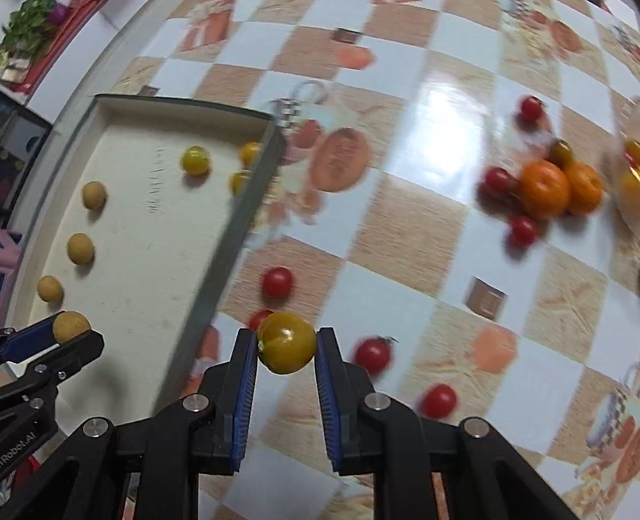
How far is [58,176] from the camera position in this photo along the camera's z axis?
0.236 meters

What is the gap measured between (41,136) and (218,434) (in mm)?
1612

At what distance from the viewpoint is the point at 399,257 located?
204 millimetres

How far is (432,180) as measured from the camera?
210 millimetres

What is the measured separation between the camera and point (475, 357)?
0.184 meters

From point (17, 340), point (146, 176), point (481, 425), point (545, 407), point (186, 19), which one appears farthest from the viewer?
point (186, 19)

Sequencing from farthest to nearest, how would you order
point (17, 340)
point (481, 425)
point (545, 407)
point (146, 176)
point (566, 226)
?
point (146, 176), point (566, 226), point (545, 407), point (17, 340), point (481, 425)

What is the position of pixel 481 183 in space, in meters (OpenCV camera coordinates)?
(0.111, -0.051, 0.204)

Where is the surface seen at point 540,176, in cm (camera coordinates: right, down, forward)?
(13.8, -5.0, 16.9)

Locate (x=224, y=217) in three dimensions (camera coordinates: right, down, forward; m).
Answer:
(-0.067, -0.030, 0.226)

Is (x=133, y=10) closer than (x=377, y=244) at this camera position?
No

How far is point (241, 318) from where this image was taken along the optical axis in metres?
0.213

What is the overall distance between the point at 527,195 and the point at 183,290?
0.782ft

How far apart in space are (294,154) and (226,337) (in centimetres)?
13.7

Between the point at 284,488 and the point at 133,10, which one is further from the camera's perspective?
the point at 133,10

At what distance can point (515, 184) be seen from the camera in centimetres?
18.4

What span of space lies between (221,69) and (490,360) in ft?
1.054

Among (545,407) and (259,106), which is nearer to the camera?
(545,407)

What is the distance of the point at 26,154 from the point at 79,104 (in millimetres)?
341

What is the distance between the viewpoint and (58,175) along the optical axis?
236 millimetres

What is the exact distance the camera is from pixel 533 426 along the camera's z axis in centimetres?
16.5

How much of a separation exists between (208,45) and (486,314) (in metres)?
0.343

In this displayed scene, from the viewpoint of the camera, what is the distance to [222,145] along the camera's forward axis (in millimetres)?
238
